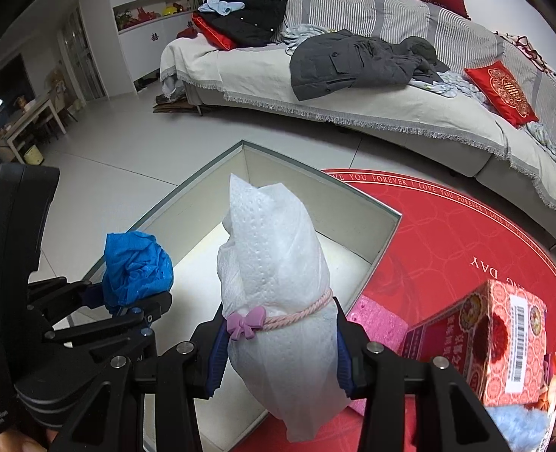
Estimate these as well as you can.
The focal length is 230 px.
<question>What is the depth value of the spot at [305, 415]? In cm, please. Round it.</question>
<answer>8 cm or so.</answer>
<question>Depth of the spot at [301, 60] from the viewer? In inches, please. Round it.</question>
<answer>The depth is 32 in.</answer>
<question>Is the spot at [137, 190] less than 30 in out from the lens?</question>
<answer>No</answer>
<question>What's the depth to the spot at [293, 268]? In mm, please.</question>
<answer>Estimated at 95 mm.</answer>
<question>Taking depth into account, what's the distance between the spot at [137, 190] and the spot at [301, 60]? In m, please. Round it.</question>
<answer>Straight line: 0.99 m.</answer>
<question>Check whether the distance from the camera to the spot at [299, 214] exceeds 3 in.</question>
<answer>Yes</answer>
